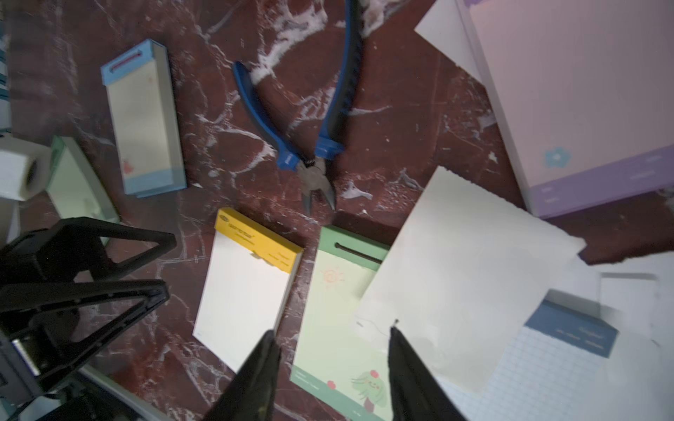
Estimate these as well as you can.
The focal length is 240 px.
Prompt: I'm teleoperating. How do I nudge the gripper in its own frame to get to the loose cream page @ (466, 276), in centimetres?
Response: Right: 8.9 centimetres / down: 2.1 centimetres / forward: 6.0 centimetres.

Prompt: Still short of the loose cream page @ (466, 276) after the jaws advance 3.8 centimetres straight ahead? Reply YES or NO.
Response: YES.

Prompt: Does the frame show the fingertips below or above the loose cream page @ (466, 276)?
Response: Below.

